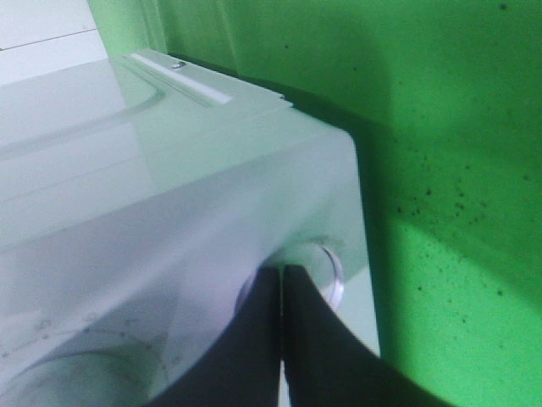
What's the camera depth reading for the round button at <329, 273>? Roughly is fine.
about 0.12 metres
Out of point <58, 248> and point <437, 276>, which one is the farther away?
point <437, 276>
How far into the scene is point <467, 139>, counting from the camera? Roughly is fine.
about 0.10 metres
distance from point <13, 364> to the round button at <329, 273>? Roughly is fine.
about 0.08 metres
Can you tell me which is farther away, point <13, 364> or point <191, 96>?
point <191, 96>
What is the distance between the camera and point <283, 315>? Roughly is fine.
about 0.10 metres
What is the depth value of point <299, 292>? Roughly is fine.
about 0.10 metres
